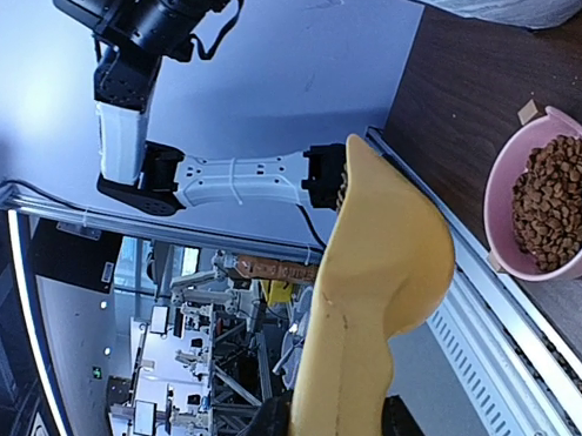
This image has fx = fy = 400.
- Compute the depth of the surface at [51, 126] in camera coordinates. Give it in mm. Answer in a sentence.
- I'd estimate 664 mm.
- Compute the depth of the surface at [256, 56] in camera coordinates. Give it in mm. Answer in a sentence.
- I'd estimate 660 mm.
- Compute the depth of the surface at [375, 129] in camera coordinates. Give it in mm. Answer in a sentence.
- I'd estimate 744 mm.
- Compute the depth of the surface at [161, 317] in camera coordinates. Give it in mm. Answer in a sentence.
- I'd estimate 4108 mm.
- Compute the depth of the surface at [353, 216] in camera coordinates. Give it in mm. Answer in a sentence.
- I'd estimate 122 mm.
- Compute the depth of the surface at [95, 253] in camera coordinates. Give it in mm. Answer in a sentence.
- I'd estimate 864 mm.
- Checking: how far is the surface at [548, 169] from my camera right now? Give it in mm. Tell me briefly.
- 261 mm from the camera.
